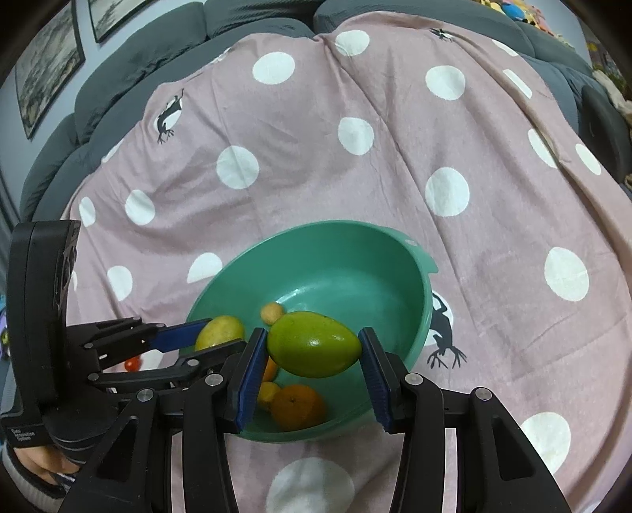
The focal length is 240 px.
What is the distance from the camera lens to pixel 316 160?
1.171 feet

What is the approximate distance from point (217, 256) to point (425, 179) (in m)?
0.354

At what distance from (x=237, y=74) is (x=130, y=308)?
0.454 metres

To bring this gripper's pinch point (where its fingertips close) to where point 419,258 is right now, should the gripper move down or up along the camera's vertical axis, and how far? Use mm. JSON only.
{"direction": "up", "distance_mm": 45}

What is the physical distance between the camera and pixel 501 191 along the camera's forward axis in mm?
231

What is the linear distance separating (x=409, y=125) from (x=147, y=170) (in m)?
0.438

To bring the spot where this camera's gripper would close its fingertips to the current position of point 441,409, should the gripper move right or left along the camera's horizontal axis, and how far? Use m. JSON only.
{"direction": "right", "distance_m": 0.037}

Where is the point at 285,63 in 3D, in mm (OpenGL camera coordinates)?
(-46, 326, -276)

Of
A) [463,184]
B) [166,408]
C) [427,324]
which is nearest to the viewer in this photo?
[166,408]

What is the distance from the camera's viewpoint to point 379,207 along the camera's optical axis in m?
0.346

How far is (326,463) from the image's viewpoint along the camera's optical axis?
5.56 inches

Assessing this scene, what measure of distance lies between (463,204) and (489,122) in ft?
0.452

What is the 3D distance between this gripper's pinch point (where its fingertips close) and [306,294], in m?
0.147

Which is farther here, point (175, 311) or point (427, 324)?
point (175, 311)

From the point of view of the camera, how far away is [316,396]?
0.544 feet

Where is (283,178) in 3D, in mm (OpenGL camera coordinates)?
(-50, 146, -362)

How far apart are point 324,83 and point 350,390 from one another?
16.68 inches

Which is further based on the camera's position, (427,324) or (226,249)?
(226,249)

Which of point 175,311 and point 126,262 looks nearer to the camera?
point 175,311

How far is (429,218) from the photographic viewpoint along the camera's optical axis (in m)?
0.295

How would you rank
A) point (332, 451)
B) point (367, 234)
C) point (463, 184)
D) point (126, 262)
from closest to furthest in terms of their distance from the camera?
point (332, 451) → point (367, 234) → point (463, 184) → point (126, 262)

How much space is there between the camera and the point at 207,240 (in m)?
0.388

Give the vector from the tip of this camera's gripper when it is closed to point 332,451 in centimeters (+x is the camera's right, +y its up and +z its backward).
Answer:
(1.2, -10.2, -1.9)

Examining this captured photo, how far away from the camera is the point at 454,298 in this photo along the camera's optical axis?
23.3 centimetres

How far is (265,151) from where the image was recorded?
1.103ft

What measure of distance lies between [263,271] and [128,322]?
0.504ft

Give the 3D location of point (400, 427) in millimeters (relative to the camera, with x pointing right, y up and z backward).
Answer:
(27, -50, -62)
